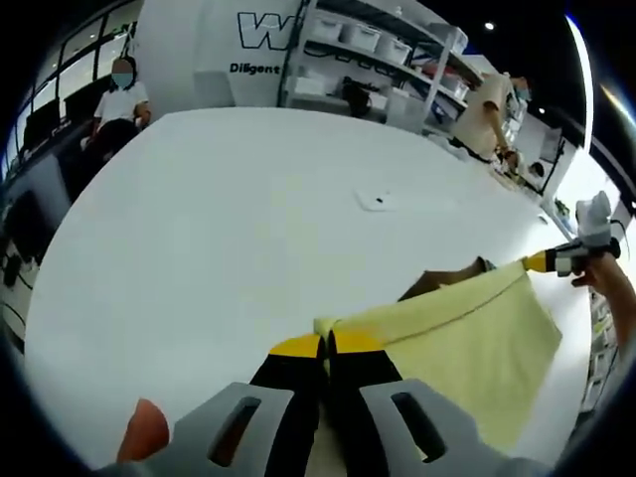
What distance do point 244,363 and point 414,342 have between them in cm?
11.4

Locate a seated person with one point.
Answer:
[119, 99]

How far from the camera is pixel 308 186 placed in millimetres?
266

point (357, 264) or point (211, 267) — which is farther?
point (357, 264)

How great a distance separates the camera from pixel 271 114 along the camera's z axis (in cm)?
54.3

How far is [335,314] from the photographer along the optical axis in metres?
0.145

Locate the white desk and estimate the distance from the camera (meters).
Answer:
(219, 229), 0.180 meters

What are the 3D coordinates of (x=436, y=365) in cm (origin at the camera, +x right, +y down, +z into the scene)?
(8.0, 8.9, 11.3)

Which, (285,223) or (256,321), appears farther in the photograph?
(285,223)

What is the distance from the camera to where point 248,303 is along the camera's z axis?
0.137m

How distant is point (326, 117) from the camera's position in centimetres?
63.5

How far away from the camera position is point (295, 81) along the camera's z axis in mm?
1345

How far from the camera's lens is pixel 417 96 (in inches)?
88.27

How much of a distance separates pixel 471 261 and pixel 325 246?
0.198 metres

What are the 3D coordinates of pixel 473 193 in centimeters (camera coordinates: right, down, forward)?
(40.2, -12.0, 45.1)

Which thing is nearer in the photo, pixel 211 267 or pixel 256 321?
pixel 256 321

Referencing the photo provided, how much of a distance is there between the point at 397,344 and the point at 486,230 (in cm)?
33.1

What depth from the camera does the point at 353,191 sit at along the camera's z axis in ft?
0.920

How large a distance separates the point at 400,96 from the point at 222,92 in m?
1.719
